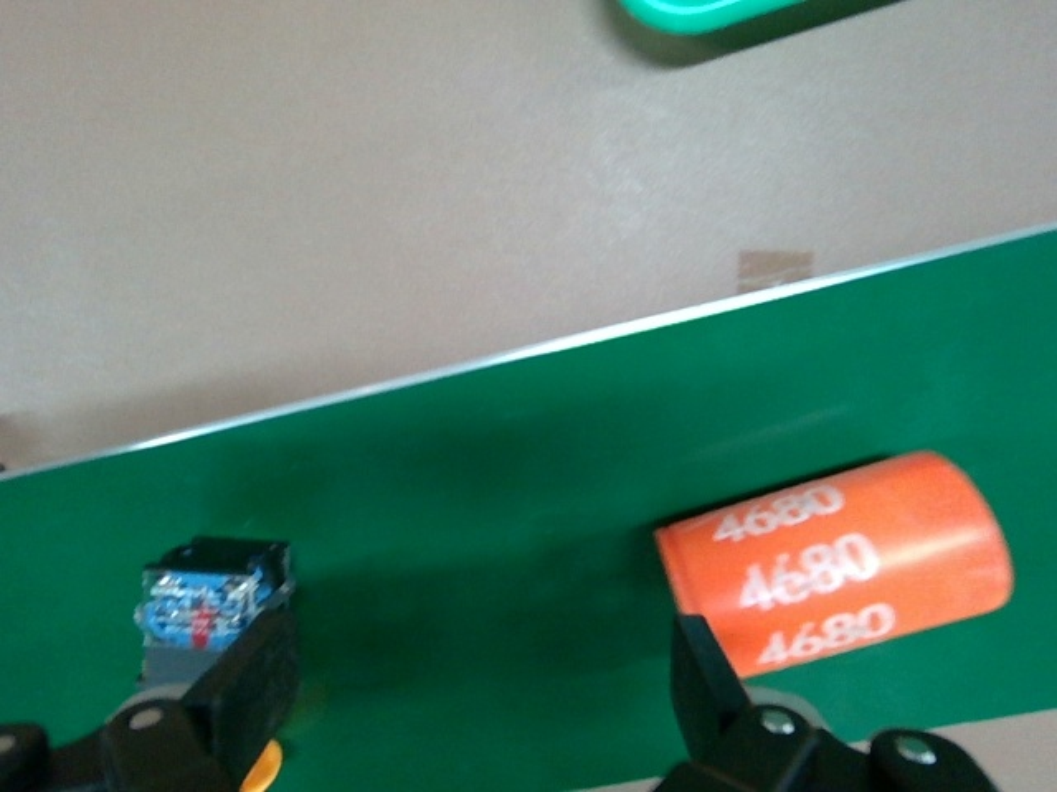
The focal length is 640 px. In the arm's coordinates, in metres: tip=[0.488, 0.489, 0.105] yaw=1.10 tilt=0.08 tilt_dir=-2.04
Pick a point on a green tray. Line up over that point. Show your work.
Green tray: at (468, 512)
Going straight down, the gripper lands at: (508, 567)
Offset right in the picture ≈ -0.013 m
Offset up in the picture ≈ 0.018 m
Picture right, in the arm's axes = (cos(yaw), sin(yaw)) = (cos(1.10), sin(1.10)) = (0.454, 0.891)
Picture up, in the arm's axes = (-sin(yaw), cos(yaw)) = (-0.891, 0.454)
Move = offset right × picture right + offset up × picture up = -0.013 × (0.454, 0.891) + 0.018 × (-0.891, 0.454) = (-0.022, -0.003) m
New position = tip + move = (0.488, 0.489) + (-0.022, -0.003) = (0.466, 0.486) m
Distance to move = √((-0.022)² + (-0.003)²) = 0.022 m
Lined up to begin with (within 0.02 m)? 0.022 ≥ 0.02, so no
